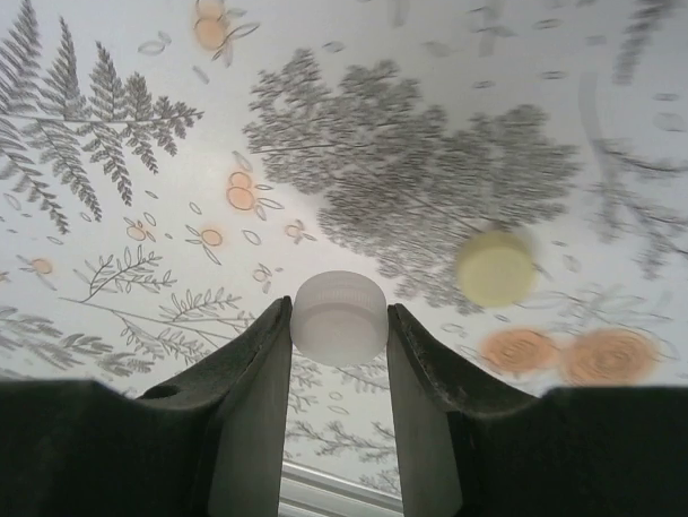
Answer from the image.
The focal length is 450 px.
Question: Given the white cap seen at (340, 311) and the yellow-green cap seen at (496, 269), return the one closer to the camera. Reply in plain English.
Answer: It looks like the white cap is nearer.

Question: What distance separates point (374, 353) from the camera, in metres? Roughly is fine. Reply in plain English.
Answer: I'd estimate 0.14 m.

Question: checking depth order, point (272, 445) or point (381, 242) nearer the camera? Reply in plain English.
Answer: Should be point (272, 445).

Question: Along the viewing direction, how far away is point (305, 470), in metres? Roughly is fine. Reply in plain English.
Answer: I'd say 0.28 m.

Question: What depth would a depth sensor at the camera report for point (170, 375), in metres? Roughly is fine. Reply in plain English.
Answer: Point (170, 375) sits about 0.24 m away.

Question: From the camera, how far is point (133, 103), in metres? Roughly is fine. Reply in plain English.
Answer: Its depth is about 0.16 m.

Question: The white cap seen at (340, 311) to point (272, 445), how far, in metres? Roughly is fine. Reply in plain English.
Answer: Roughly 0.04 m in a straight line.

